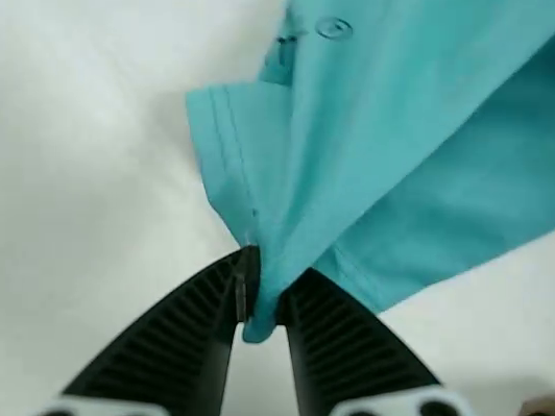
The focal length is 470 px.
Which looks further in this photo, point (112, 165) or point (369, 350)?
point (112, 165)

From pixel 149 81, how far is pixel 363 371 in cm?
19.3

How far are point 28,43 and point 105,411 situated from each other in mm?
226

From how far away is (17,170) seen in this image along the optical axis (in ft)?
0.87

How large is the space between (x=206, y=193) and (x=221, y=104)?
0.04 m

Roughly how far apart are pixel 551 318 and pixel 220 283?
0.21 metres

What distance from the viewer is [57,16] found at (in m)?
0.23

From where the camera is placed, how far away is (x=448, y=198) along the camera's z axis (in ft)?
0.71

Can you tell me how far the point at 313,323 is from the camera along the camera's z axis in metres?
0.10

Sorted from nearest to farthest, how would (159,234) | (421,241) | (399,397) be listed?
(399,397)
(421,241)
(159,234)

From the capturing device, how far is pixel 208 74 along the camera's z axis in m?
0.23

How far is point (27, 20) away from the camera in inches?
9.36

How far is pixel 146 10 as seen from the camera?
22.7cm

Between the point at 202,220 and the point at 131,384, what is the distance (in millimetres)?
174

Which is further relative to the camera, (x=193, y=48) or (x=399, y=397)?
(x=193, y=48)

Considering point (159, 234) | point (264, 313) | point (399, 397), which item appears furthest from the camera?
point (159, 234)

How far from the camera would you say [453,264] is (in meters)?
0.23

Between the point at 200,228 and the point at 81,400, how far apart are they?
182 millimetres

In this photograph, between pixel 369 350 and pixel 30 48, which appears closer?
pixel 369 350

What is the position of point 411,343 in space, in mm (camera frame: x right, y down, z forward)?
(74, 75, 261)

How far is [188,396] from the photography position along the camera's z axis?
8.4 cm

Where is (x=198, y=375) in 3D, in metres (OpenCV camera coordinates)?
(-0.014, 0.031, 0.088)

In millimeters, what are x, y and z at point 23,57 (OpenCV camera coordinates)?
(-131, -77, 244)
